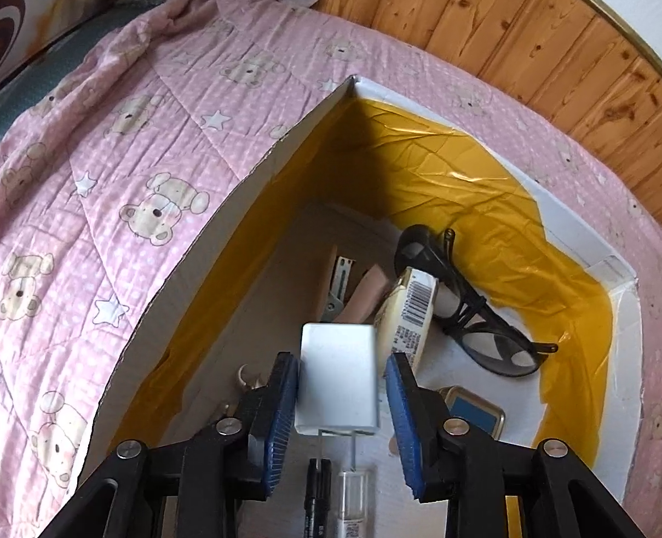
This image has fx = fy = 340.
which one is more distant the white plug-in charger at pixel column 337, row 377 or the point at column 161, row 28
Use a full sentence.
Of the white plug-in charger at pixel column 337, row 377 and the point at column 161, row 28, the one farther from the camera is the point at column 161, row 28.
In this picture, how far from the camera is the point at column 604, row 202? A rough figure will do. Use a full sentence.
From where the picture was taken, the point at column 604, row 202 is about 39 cm away.
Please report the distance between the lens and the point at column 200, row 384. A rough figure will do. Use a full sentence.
In this image, the depth of the point at column 200, row 384 is roughly 18 cm.
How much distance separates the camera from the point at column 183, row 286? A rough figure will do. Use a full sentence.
From where the picture was taken, the point at column 183, row 286 is about 11 cm away.
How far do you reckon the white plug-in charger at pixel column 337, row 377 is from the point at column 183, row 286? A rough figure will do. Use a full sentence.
The direct distance between the white plug-in charger at pixel column 337, row 377 and the point at column 183, row 286 works out to 6 cm.
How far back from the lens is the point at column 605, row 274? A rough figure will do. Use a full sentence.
The point at column 605, row 274 is at a depth of 17 cm.
